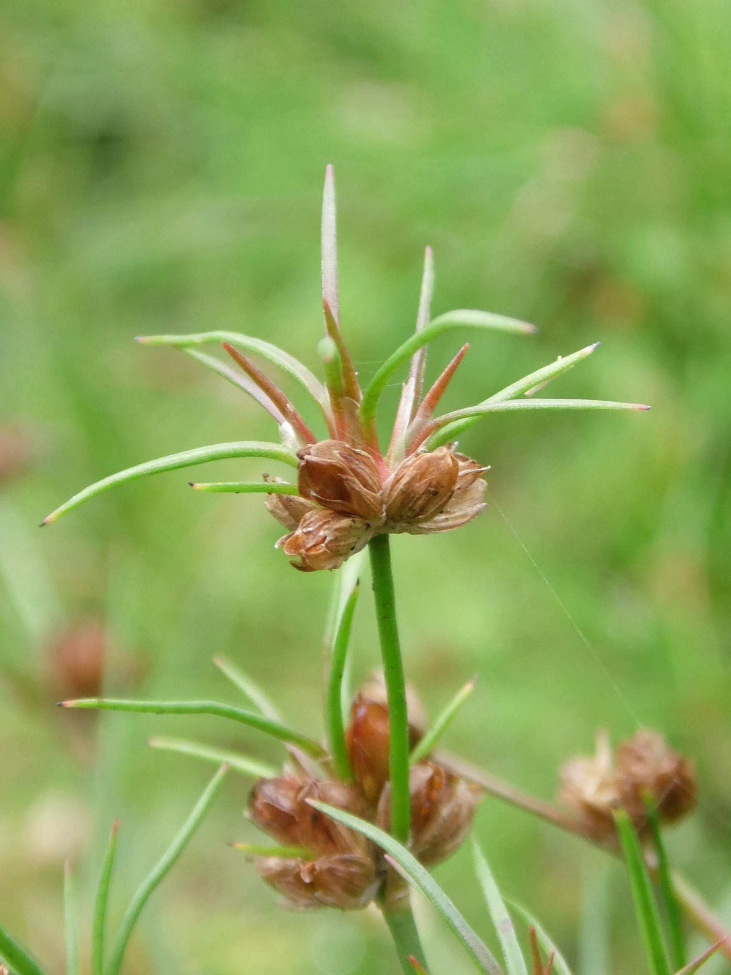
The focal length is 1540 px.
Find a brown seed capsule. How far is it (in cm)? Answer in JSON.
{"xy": [376, 735], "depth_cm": 7.2}
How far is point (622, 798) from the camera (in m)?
0.08
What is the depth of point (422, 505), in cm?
6.5
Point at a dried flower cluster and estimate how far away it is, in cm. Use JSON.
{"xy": [364, 799], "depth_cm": 7.2}
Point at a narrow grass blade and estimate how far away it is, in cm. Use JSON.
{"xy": [206, 709], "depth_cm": 6.6}
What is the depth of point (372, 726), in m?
0.07
